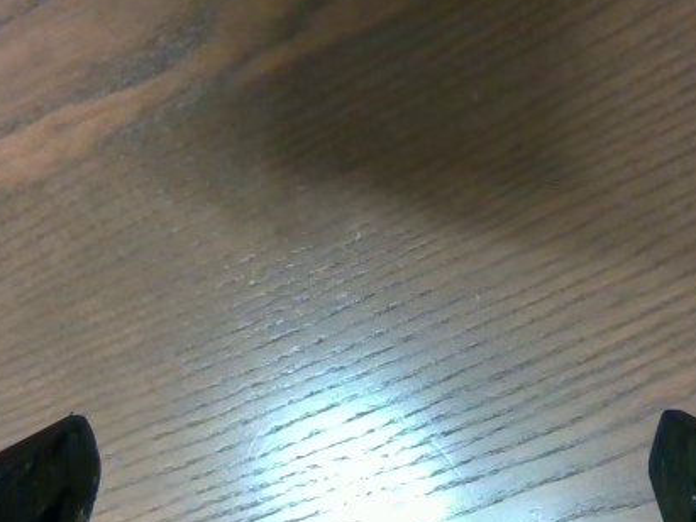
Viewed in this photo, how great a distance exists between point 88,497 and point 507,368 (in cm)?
11.7

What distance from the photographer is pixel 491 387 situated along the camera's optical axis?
166 mm

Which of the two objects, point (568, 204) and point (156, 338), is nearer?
point (568, 204)

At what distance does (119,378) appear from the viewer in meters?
0.182

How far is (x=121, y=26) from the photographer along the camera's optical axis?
16.9 centimetres

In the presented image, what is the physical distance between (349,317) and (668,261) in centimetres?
9.5

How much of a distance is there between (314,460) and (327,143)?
10.0cm

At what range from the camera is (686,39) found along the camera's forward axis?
0.487 feet

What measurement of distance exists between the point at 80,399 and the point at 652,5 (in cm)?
21.2

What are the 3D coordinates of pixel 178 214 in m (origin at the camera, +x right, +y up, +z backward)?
(-0.053, 0.014, -0.173)

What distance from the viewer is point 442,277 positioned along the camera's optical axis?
0.165 metres

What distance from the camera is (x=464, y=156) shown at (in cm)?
16.0

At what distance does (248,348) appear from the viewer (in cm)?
17.5

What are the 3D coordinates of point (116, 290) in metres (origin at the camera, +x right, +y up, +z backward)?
(-0.075, -0.010, -0.179)

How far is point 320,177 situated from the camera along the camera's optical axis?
0.545ft

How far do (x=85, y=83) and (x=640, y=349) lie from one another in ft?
0.614

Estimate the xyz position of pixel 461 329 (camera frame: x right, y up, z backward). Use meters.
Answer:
(0.034, -0.021, -0.166)

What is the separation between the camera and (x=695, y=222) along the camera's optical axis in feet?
0.503

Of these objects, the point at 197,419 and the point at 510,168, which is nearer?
the point at 510,168

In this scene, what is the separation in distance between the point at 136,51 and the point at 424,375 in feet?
0.435
